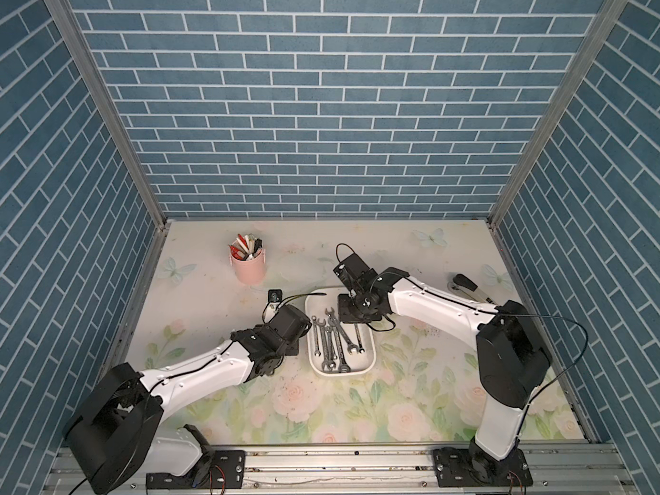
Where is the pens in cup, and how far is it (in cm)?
(247, 247), 103.2 cm
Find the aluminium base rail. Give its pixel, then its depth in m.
(344, 466), 0.766 m
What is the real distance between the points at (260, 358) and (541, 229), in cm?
90.6
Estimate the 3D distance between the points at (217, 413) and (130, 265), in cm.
54.4
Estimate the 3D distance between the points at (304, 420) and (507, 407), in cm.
46.4
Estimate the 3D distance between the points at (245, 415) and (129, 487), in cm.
26.3
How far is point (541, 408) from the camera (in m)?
0.838
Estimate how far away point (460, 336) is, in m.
0.539
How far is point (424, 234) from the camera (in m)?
1.203
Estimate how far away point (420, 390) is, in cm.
86.6
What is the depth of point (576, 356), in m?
0.896
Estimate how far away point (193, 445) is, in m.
0.627
